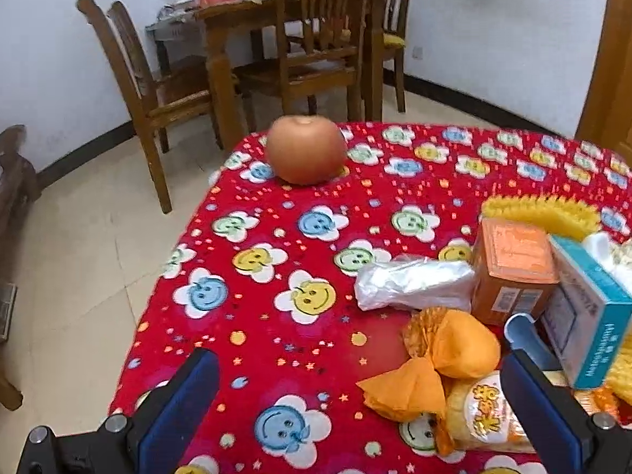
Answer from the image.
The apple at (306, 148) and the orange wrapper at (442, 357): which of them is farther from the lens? apple
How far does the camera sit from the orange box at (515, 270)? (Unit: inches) 6.6
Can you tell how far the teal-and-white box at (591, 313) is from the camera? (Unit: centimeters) 12.1
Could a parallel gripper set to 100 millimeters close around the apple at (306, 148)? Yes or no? Yes.
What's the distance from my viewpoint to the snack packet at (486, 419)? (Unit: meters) 0.134
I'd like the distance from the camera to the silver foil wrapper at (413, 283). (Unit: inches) 7.3
